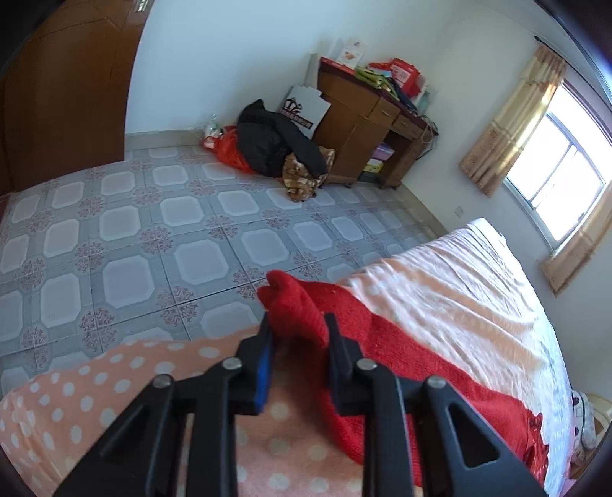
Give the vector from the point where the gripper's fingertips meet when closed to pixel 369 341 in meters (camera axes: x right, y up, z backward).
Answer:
(0.046, -0.016, -0.009)

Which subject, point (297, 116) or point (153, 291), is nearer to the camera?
point (153, 291)

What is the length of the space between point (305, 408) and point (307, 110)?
1638 mm

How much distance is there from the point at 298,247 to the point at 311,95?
1.071m

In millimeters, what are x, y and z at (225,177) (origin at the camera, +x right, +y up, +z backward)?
(-390, 443, -1148)

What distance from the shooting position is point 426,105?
1642 millimetres

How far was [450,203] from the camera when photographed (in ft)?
5.940

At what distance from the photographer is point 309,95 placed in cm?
127.5

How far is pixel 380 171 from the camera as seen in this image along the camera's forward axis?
1915mm

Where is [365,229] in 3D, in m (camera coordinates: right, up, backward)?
(0.412, 0.193, -1.390)

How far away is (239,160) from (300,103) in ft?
2.025

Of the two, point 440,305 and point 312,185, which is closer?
point 440,305

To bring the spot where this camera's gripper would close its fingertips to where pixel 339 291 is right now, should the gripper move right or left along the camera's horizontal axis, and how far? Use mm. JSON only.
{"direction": "right", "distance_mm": 28}

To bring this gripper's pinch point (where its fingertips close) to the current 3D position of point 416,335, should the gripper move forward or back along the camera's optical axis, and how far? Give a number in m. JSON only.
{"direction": "forward", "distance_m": 0.033}

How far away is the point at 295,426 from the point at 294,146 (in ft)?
4.445

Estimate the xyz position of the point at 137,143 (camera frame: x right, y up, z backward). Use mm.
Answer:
(-948, 692, -1009)

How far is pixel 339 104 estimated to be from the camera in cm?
124.4

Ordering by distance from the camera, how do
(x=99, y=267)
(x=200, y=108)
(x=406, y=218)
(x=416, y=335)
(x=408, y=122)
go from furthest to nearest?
1. (x=406, y=218)
2. (x=408, y=122)
3. (x=200, y=108)
4. (x=99, y=267)
5. (x=416, y=335)

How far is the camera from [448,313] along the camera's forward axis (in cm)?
20.4

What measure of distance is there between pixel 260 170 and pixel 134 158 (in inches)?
29.19

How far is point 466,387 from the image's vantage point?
13.2cm

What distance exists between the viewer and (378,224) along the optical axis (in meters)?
1.516

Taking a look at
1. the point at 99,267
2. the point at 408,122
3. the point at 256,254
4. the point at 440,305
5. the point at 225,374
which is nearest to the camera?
the point at 225,374

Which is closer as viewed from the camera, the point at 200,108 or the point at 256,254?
the point at 256,254

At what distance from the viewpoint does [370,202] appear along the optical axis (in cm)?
168.1

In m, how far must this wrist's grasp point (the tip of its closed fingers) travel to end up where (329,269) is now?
0.918

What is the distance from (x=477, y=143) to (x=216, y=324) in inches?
89.81
